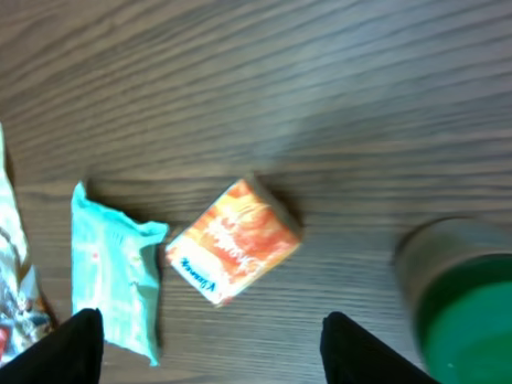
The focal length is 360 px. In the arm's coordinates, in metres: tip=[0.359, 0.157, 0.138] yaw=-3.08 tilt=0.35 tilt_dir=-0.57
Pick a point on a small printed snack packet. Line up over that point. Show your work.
Small printed snack packet: at (242, 237)
Where the gripper would land: (275, 214)
Offset right in the image ≈ -0.019 m
Offset up in the image ≈ -0.016 m
Image right, in the arm's axes = (cos(yaw), sin(yaw)) = (cos(-3.08), sin(-3.08)) = (-0.998, -0.062)
Image up, in the arm's axes = (-sin(yaw), cos(yaw)) = (0.062, -0.998)
Move = offset right × image right + offset up × image up = -0.019 × (-0.998, -0.062) + (-0.016) × (0.062, -0.998) = (0.018, 0.017) m
Target = tip + move = (0.359, 0.157) + (0.018, 0.017) = (0.377, 0.174) m
Length of the move = √(0.018² + 0.017²) = 0.025 m
Already lined up (within 0.02 m)? 0.025 ≥ 0.02, so no
